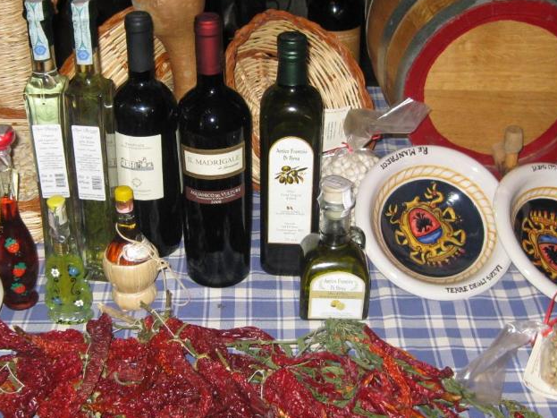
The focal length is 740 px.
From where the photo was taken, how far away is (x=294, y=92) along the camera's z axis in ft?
3.75

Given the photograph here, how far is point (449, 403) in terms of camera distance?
106cm

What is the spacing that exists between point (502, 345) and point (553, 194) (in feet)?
1.13

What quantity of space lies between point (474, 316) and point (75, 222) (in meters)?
0.69

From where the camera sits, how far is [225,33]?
314 centimetres

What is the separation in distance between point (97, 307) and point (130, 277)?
110 mm

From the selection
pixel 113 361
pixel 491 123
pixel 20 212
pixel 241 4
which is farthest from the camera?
pixel 241 4

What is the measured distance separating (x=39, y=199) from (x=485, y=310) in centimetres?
78

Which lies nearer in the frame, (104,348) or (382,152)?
(104,348)

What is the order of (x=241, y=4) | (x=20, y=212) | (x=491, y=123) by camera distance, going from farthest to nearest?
1. (x=241, y=4)
2. (x=491, y=123)
3. (x=20, y=212)

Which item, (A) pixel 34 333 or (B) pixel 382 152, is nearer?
(A) pixel 34 333

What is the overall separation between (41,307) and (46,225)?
15cm

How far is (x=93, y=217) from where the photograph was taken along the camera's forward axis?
4.14ft

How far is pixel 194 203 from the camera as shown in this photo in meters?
1.19

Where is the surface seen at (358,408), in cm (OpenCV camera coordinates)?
(11, 27, 100)

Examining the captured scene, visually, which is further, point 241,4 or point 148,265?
point 241,4

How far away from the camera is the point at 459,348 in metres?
1.18

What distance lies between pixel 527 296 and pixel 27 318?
2.79 ft

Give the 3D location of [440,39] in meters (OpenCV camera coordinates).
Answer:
(0.32, -0.33, 1.48)

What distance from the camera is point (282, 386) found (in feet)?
3.25

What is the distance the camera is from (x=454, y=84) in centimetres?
154

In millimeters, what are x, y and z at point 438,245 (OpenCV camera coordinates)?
(281, 65, 1323)

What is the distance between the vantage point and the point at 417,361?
1.10 m
